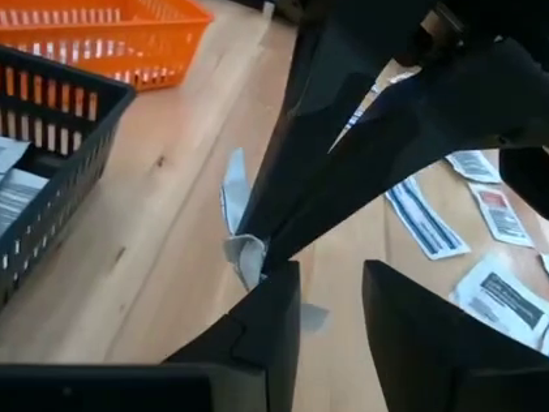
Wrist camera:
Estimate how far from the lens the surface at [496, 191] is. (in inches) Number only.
13.4
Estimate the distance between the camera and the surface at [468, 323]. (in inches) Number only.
2.7
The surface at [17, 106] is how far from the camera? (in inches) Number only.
8.7
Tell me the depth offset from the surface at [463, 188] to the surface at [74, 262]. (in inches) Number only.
-5.2
